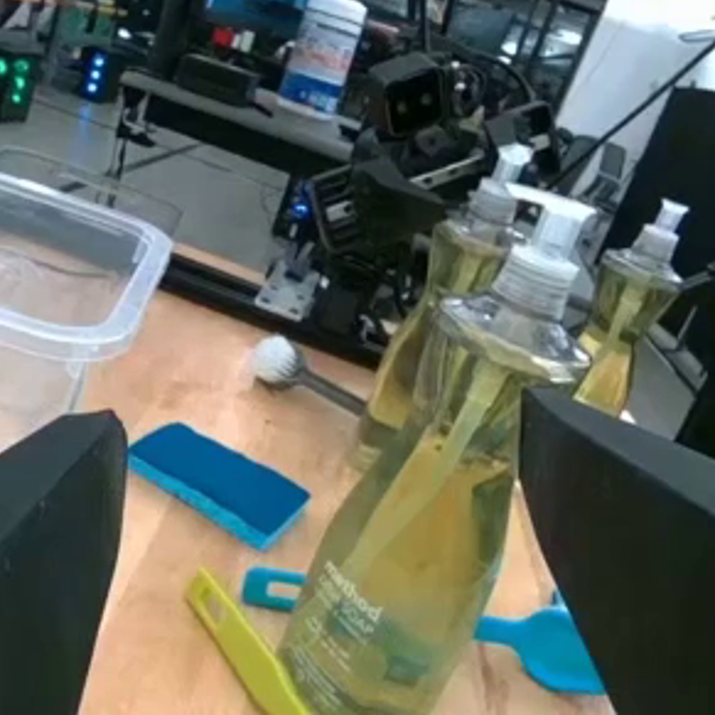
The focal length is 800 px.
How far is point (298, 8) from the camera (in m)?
1.498
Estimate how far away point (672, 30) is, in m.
5.040
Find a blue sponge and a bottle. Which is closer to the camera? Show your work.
Blue sponge: pixel (227, 485), depth ≈ 48.6 cm
Bottle: pixel (401, 576), depth ≈ 32.0 cm
Depths: 32.0 < 48.6
Closer to the camera: bottle
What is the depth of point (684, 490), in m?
0.073
